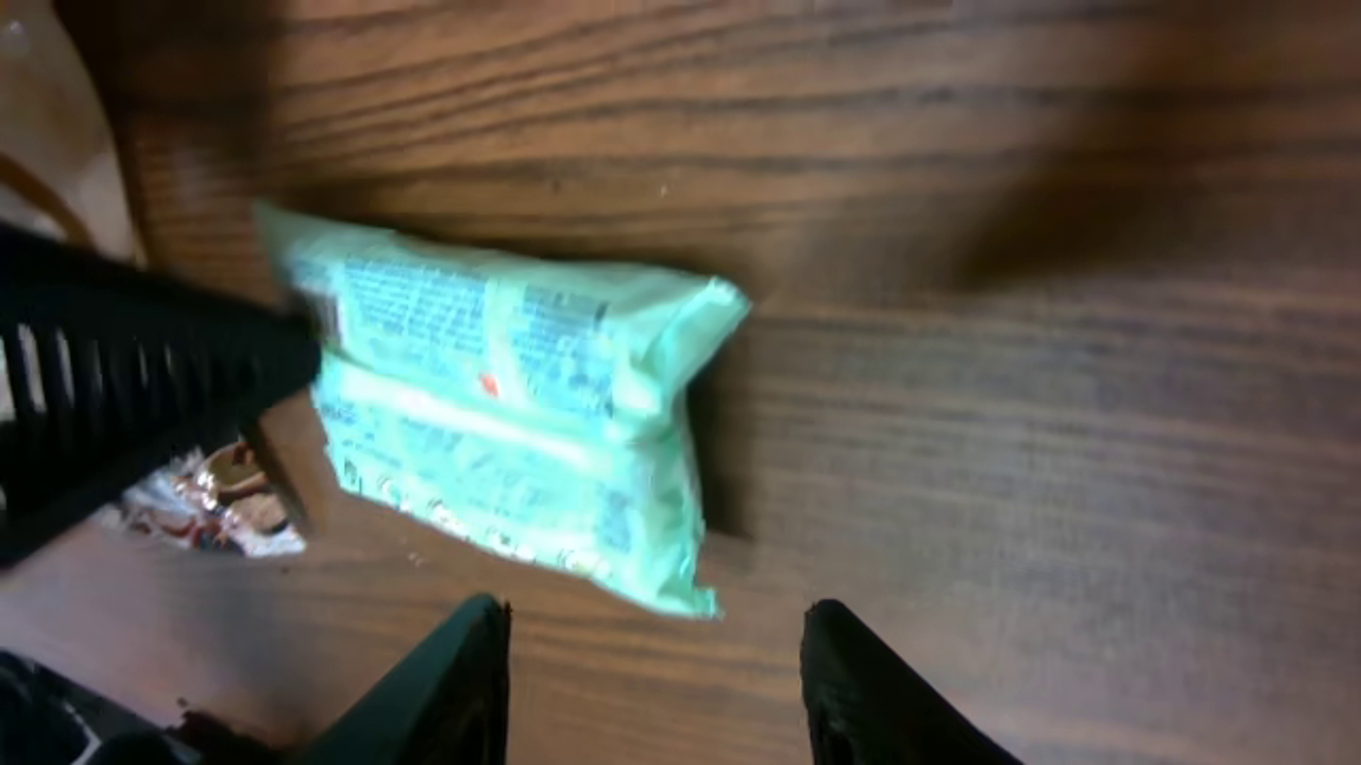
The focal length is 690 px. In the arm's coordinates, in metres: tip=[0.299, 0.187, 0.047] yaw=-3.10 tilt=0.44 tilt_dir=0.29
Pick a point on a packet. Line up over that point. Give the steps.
Packet: pixel (513, 362)
Where the gripper would land: (793, 419)
Error right in the picture ≈ -0.048 m
Error up in the picture ≈ 0.015 m
Picture right, in the arm's axes = (cos(yaw), sin(yaw)) = (cos(-3.10), sin(-3.10)) = (-0.999, -0.042)
Picture up, in the arm's axes = (-sin(yaw), cos(yaw)) = (0.042, -0.999)
Move = error right × picture right + error up × picture up = -0.048 × (-0.999, -0.042) + 0.015 × (0.042, -0.999) = (0.049, -0.013) m
Goal = tip + move = (0.299, 0.187) + (0.049, -0.013) = (0.348, 0.174) m
Distance to move = √(0.049² + (-0.013)²) = 0.051 m
Lined up to begin with (within 0.02 m)? 0.051 ≥ 0.02, so no
